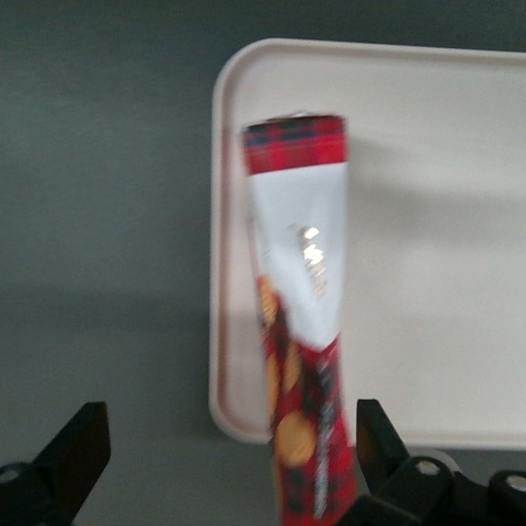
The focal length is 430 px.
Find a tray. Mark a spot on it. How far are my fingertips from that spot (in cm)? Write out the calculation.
Where the fingertips would meet: at (229, 404), depth ≈ 16.3 cm
Tray: at (475, 312), depth ≈ 28.8 cm
Ahead = object depth − fingertip depth = 28.8 − 16.3 = 12.5 cm
Right of the fingertips ≈ 15.8 cm
Down from the fingertips ≈ -2.2 cm
Distance = √(ahead² + right² + down²) = √(12.5² + 15.8² + (-2.2)²) = 20.3 cm
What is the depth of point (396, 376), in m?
0.301
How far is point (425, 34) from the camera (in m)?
0.240
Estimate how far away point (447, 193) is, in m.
0.265
